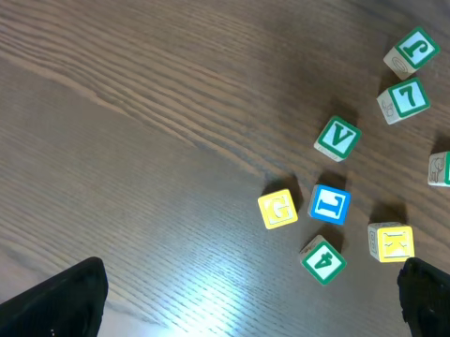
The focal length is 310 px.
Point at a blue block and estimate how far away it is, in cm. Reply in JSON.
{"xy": [329, 202], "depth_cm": 27.1}
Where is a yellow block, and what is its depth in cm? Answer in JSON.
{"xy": [276, 202], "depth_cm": 27.6}
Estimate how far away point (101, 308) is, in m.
0.096
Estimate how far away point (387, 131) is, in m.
0.299
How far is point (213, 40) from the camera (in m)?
0.321
